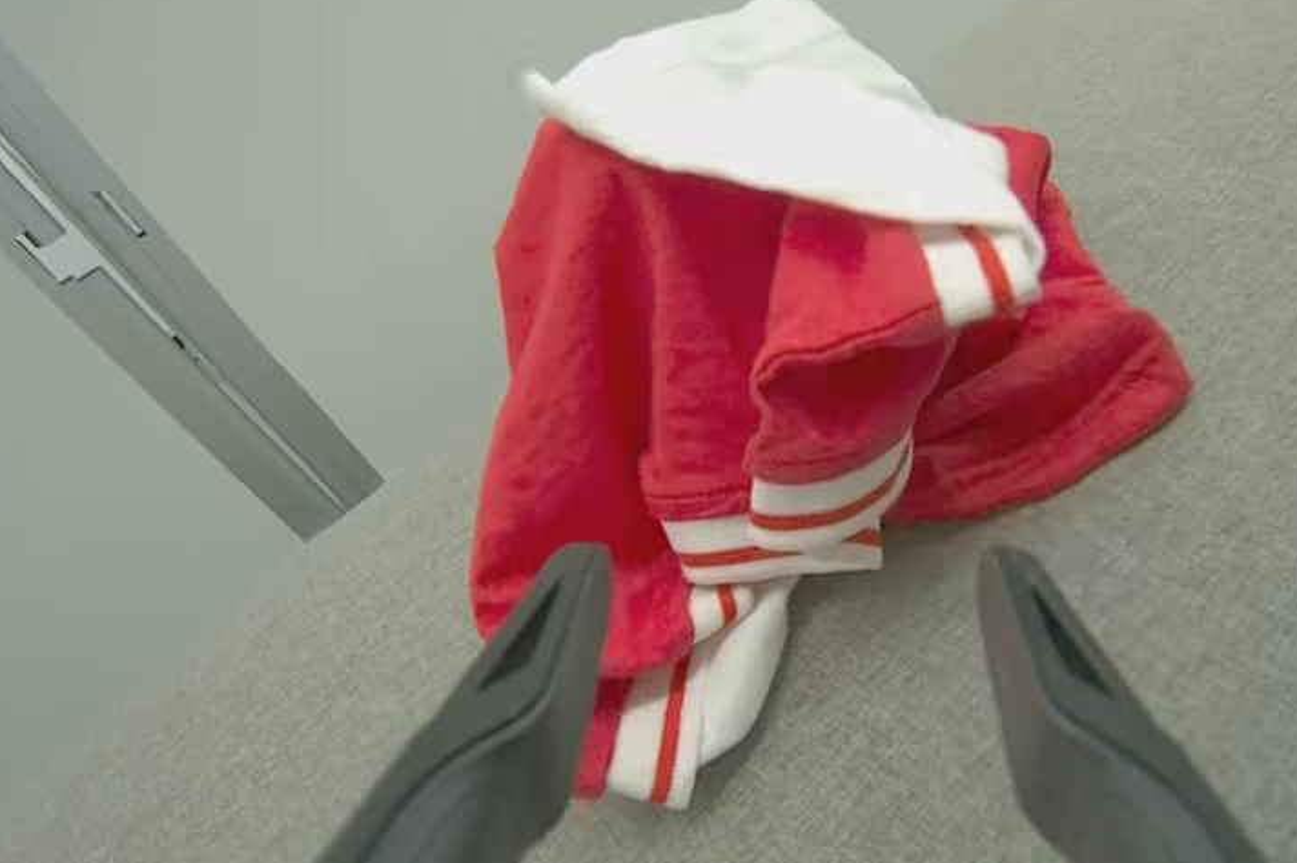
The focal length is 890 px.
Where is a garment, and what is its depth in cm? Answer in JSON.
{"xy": [829, 343], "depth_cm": 15.0}
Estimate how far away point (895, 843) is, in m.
0.169
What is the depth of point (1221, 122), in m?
0.308
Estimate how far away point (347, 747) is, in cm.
24.9
